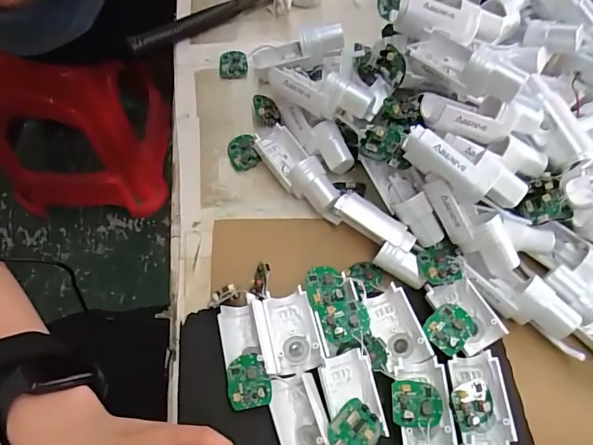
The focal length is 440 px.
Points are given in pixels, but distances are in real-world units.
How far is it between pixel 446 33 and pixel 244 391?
1.049ft

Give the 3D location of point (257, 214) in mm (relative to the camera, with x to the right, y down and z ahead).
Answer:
(-34, -7, 388)

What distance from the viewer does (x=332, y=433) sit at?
0.278 metres

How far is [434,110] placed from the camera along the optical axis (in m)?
0.343

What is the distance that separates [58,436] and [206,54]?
0.365 m

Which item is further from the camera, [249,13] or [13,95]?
[13,95]

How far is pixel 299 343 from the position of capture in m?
0.324

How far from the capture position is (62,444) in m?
0.254

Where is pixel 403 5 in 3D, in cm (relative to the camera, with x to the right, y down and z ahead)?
(8.6, -17.5, 35.8)

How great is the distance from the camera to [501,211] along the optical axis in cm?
34.4

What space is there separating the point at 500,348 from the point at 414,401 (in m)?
0.086

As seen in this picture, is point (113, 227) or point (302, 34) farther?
point (113, 227)

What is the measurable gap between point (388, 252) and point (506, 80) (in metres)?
0.153

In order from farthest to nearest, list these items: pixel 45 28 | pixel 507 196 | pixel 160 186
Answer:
1. pixel 160 186
2. pixel 45 28
3. pixel 507 196

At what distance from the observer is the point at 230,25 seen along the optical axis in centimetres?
49.5

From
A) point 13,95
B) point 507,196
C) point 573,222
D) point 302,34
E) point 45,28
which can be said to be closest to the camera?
point 507,196

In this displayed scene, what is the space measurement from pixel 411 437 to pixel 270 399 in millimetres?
99

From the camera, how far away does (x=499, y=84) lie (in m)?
0.330

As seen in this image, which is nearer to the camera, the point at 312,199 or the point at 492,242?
the point at 492,242

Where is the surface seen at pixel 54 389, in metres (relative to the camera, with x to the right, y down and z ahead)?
(-0.153, 0.106, 0.280)

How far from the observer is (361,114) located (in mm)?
373

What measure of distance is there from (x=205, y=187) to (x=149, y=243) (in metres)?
0.801

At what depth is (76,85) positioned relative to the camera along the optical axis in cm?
81.3
